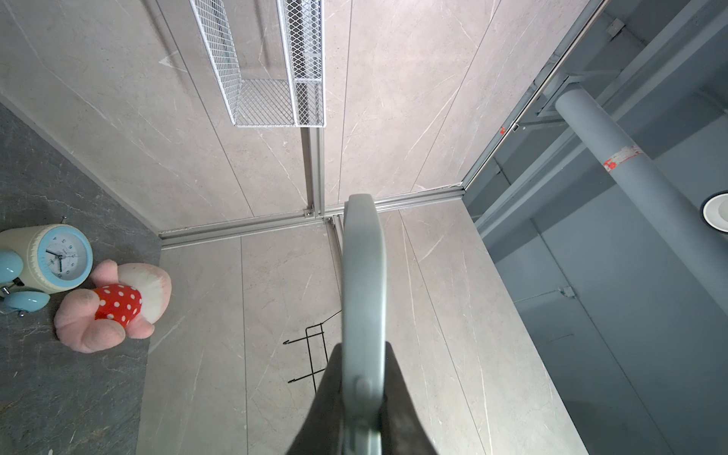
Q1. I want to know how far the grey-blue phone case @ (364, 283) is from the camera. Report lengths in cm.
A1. ~6.5 centimeters

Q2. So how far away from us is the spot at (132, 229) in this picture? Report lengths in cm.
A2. ~55.2 centimeters

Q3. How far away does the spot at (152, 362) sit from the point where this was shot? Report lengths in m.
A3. ~0.583 meters

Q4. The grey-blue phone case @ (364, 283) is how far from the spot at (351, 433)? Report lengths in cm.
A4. ~3.7 centimeters

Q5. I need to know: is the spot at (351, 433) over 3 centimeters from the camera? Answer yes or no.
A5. yes

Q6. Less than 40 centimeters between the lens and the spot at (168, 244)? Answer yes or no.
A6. no

